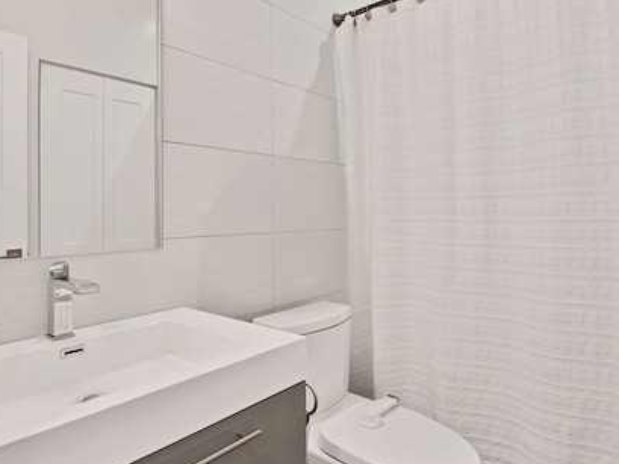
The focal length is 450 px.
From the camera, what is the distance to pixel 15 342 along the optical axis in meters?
1.01

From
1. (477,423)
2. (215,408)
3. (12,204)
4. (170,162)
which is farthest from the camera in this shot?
(477,423)

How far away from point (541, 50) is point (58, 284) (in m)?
1.51

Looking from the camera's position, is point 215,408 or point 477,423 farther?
point 477,423

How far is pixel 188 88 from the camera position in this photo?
1347 mm

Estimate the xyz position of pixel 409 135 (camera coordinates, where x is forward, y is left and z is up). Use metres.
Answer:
(1.69, -0.37, 0.36)

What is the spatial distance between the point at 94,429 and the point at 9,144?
701 mm

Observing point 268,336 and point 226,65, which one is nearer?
point 268,336

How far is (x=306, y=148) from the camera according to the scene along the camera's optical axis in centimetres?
179

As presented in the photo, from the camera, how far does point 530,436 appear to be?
4.78 ft

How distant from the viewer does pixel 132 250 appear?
4.03 ft

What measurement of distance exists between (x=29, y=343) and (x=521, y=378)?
1.40m

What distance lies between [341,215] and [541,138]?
84 cm

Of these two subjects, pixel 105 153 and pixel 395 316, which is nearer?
pixel 105 153

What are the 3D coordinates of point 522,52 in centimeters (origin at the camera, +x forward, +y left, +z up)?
(144, -68, 57)

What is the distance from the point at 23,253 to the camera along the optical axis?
40.4 inches

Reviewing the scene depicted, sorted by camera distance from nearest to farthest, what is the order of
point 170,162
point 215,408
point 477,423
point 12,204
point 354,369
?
point 215,408 < point 12,204 < point 170,162 < point 477,423 < point 354,369

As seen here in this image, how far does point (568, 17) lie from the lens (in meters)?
1.35

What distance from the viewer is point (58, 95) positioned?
1.09m

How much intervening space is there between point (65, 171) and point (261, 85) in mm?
744

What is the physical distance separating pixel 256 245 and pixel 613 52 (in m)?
1.22

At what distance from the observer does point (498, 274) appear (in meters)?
1.52

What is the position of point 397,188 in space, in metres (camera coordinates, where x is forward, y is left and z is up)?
(1.73, -0.33, 0.17)
